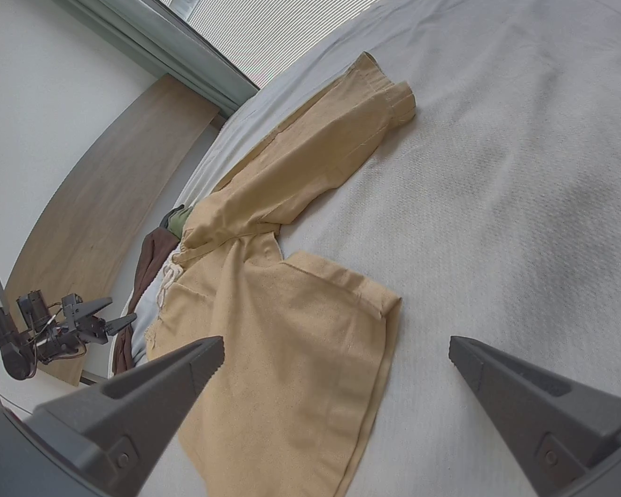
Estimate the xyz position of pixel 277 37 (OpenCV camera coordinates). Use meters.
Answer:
(-0.186, -1.010, 0.925)

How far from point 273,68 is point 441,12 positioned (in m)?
1.12

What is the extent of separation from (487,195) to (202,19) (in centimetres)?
150.0

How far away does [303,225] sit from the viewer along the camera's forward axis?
224 mm

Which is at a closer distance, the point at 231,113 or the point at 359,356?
the point at 359,356

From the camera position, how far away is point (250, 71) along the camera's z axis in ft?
3.66

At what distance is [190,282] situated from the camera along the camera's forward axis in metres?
0.36

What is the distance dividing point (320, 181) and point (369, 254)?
0.320 ft

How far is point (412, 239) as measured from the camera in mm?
134

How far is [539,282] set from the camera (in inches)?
2.91

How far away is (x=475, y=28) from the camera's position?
0.16 metres

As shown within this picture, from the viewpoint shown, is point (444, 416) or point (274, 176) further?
point (274, 176)

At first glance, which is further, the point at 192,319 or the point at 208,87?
the point at 208,87

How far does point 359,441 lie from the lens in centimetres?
10.4

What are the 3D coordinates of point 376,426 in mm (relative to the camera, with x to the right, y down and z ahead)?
(30, 89, 104)

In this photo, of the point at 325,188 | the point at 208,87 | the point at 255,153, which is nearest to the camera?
the point at 325,188

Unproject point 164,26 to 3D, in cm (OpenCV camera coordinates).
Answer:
(-76.3, -105.1, 80.8)

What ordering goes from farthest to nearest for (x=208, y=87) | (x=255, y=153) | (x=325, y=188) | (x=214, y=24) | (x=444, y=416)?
(x=208, y=87), (x=214, y=24), (x=255, y=153), (x=325, y=188), (x=444, y=416)

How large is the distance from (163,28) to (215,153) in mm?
753

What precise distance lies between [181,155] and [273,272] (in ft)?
4.01

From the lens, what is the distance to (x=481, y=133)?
119 mm

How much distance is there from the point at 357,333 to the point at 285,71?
1140 mm

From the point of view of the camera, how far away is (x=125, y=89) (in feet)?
3.12
